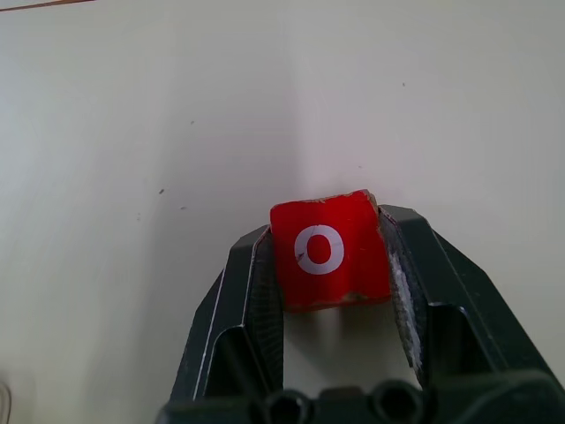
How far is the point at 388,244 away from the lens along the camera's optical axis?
87mm

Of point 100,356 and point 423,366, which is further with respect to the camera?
point 100,356

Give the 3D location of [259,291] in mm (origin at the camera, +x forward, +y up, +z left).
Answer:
(75, -17, 4)

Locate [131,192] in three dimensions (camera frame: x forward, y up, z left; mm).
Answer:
(130, 7, 55)

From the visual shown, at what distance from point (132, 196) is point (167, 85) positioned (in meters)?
0.052

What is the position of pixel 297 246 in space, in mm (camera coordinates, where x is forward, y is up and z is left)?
(98, -10, -6)

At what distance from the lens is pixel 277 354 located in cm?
7.8

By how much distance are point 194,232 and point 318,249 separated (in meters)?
0.047

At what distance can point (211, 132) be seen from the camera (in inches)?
5.37

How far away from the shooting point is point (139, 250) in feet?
0.396

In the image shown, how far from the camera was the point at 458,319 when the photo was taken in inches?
2.44

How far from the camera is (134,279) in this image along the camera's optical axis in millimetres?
116

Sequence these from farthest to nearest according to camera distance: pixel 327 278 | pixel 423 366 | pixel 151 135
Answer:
pixel 151 135 > pixel 327 278 > pixel 423 366

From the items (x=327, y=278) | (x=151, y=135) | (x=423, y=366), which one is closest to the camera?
(x=423, y=366)

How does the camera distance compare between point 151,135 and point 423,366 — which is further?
point 151,135

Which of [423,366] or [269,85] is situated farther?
[269,85]

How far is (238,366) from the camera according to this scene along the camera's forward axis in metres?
0.066

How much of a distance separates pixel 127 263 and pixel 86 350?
0.029m

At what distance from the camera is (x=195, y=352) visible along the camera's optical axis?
63 mm

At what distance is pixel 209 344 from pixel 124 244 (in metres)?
0.073

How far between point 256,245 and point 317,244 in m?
0.020

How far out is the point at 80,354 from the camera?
10.7 centimetres

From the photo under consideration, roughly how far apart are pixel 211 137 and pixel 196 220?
0.113 ft
